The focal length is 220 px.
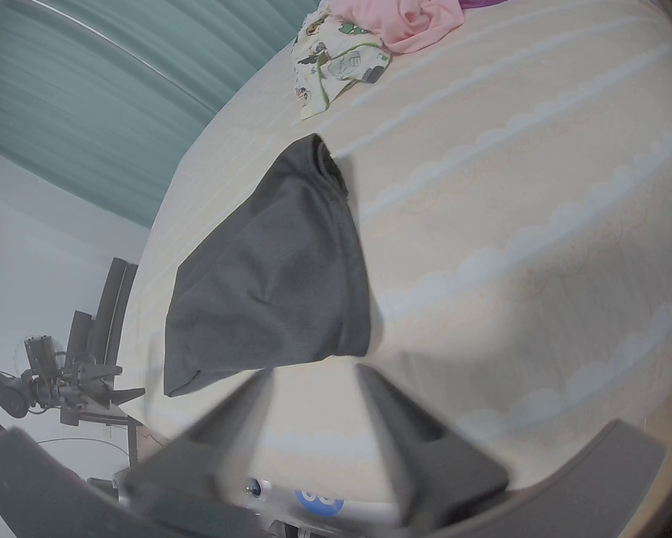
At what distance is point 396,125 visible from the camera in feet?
0.568

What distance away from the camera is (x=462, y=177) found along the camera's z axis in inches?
5.04

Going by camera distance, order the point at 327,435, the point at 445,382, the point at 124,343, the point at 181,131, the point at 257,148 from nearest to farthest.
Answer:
1. the point at 445,382
2. the point at 327,435
3. the point at 257,148
4. the point at 124,343
5. the point at 181,131

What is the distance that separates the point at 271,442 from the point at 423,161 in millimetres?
242

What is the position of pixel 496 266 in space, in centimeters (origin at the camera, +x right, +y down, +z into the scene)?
(8.6, 0.0, 10.3)

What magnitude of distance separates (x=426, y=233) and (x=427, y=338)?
0.206ft

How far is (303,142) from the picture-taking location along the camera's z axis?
0.172 metres

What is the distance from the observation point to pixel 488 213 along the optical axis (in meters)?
0.113

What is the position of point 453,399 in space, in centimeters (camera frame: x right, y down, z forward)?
(6.0, 6.5, 9.4)

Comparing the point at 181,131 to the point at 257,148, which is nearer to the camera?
the point at 257,148

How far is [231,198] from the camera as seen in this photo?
0.318m

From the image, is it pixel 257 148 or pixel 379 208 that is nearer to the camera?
pixel 379 208

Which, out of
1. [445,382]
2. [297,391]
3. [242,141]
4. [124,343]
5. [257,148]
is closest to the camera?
[445,382]

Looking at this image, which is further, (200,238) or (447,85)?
(200,238)

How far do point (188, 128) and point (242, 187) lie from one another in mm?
1603

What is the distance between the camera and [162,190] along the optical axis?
1.590 meters

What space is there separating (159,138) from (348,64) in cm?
184.3

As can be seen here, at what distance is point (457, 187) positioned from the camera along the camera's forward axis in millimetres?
128

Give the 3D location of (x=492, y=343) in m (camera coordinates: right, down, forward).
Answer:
(0.077, 0.037, 0.094)

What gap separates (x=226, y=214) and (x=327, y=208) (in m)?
0.217

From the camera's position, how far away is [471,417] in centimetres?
8.7

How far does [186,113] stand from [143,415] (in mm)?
1782

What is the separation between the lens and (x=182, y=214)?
500 mm
